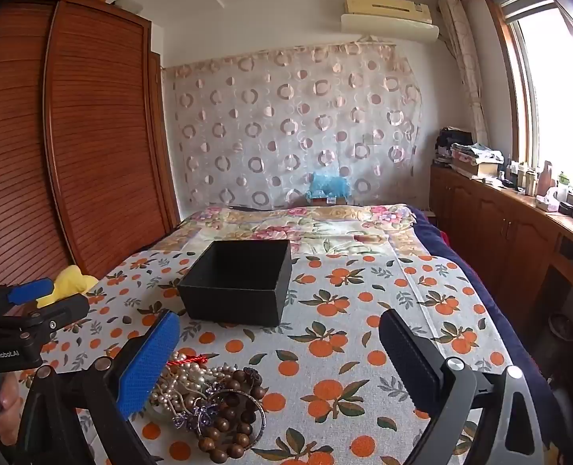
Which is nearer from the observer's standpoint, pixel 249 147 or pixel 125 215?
pixel 125 215

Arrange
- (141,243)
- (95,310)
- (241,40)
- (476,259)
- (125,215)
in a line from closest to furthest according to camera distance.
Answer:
(95,310)
(125,215)
(141,243)
(476,259)
(241,40)

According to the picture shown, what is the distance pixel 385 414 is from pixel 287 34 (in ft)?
7.992

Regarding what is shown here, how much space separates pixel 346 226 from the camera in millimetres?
1281

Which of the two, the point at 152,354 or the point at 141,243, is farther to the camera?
the point at 141,243

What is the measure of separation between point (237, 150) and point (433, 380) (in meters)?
2.242

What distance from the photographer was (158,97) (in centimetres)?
180.6

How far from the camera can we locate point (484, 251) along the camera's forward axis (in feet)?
3.839

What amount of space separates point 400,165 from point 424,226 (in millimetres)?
968

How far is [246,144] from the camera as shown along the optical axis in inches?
81.30

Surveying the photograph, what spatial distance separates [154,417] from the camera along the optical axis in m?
0.160

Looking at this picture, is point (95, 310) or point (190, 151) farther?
point (190, 151)

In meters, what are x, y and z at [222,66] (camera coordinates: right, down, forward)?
(-0.563, -1.520, 1.800)

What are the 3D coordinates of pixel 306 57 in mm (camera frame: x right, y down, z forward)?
(178, -1509, 1708)

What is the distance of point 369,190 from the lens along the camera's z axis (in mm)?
2074

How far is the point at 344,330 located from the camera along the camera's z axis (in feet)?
0.866

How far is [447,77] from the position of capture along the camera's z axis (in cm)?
154.6

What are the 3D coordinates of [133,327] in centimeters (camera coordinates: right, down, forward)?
(-21.7, 13.3, 27.8)

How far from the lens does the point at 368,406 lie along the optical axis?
170mm

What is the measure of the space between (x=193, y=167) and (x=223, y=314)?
2203 millimetres

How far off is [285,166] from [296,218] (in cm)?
85.7

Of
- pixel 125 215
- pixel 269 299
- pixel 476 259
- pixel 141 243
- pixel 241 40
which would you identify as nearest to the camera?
pixel 269 299

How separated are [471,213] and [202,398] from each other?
5.881ft
